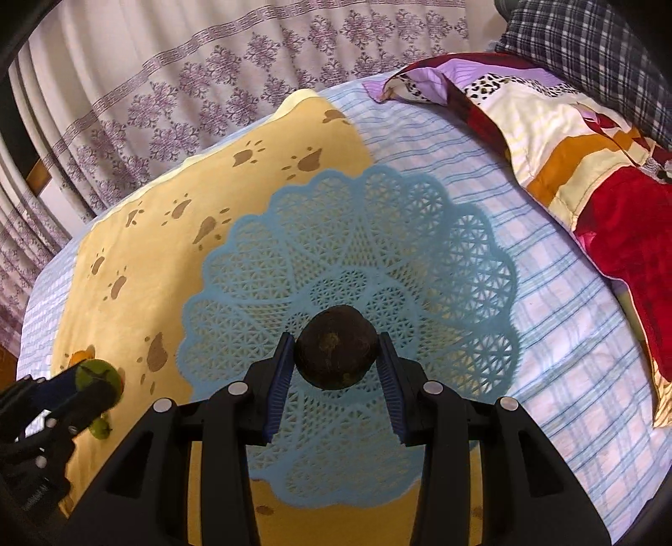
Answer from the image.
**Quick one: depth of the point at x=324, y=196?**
About 197 mm

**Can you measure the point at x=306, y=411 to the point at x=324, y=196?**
About 160 mm

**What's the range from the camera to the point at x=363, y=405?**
About 149 mm

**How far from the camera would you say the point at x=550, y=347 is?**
About 126 mm

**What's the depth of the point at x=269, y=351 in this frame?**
About 190 mm

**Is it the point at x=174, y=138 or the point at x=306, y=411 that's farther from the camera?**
The point at x=174, y=138

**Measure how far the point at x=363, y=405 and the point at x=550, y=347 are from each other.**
About 136 mm

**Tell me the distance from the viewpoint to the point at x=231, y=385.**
About 79 mm

